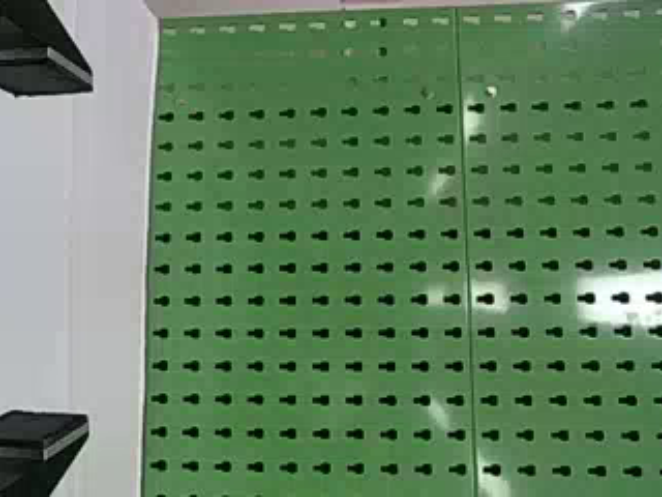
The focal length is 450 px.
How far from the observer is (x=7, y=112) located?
0.42m

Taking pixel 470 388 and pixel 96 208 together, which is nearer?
pixel 96 208

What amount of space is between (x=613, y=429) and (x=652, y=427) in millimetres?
55

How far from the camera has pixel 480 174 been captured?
720 mm

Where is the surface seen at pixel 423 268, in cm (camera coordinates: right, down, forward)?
(14.3, 3.1, 71.0)

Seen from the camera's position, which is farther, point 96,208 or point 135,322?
point 135,322

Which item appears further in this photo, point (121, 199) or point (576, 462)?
point (576, 462)

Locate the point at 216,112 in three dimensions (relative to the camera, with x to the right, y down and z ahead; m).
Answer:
(-0.191, -0.225, 0.730)

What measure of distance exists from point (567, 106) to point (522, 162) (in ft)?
0.41

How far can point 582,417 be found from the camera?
675 millimetres

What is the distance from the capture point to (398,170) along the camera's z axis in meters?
0.72

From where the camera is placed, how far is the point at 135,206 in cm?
66.5

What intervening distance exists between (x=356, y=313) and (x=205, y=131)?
0.38 meters

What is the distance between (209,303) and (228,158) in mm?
236

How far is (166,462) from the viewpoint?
0.66 m

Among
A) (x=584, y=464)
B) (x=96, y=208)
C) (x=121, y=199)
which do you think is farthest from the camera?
(x=584, y=464)

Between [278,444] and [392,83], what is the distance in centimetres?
59.7

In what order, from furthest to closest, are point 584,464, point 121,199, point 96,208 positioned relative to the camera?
point 584,464 > point 121,199 > point 96,208

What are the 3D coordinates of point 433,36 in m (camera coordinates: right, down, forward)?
(0.168, -0.351, 0.750)

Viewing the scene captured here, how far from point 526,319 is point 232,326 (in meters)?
0.45

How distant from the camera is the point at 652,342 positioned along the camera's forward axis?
27.11 inches

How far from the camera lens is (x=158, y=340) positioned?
68.4 cm

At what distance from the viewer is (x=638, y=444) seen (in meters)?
0.67
